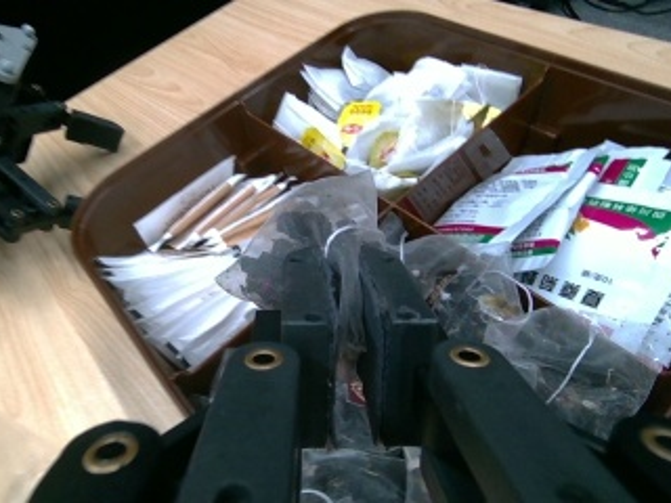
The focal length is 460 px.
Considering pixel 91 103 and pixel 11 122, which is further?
pixel 91 103

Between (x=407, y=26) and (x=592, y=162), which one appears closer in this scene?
(x=592, y=162)

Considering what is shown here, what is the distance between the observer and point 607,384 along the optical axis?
6.25 inches

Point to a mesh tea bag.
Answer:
(317, 225)

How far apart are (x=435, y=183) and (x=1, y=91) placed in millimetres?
238

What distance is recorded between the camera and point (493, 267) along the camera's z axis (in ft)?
0.604

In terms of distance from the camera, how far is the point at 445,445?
0.072 m

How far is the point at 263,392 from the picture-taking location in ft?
0.201

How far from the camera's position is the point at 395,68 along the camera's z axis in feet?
1.035

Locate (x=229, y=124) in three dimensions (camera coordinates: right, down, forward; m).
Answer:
(-0.065, -0.078, 0.274)

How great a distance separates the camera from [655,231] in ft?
0.635

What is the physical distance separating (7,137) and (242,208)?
0.554 ft

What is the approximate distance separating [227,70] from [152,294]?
0.895 feet

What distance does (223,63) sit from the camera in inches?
16.22

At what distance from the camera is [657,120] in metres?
0.232

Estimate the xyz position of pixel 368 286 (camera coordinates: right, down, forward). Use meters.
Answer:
(0.006, 0.007, 0.091)

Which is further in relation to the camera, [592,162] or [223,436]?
[592,162]

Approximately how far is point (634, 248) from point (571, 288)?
0.028m
